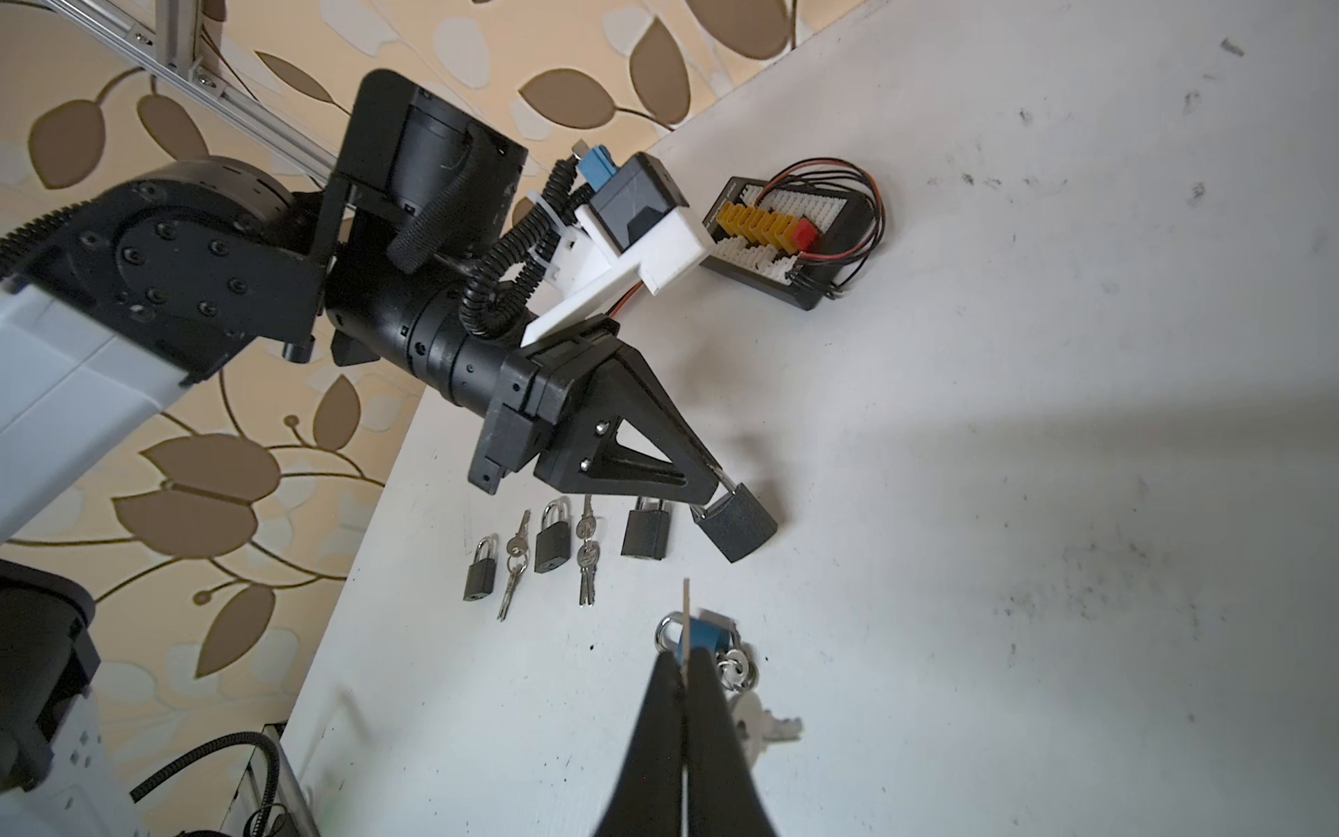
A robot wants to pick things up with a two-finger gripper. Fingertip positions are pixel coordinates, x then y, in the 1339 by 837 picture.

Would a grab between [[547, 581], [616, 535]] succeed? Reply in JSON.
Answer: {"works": false, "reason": "slips"}

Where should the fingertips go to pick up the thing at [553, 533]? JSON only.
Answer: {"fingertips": [[531, 544], [583, 559]]}

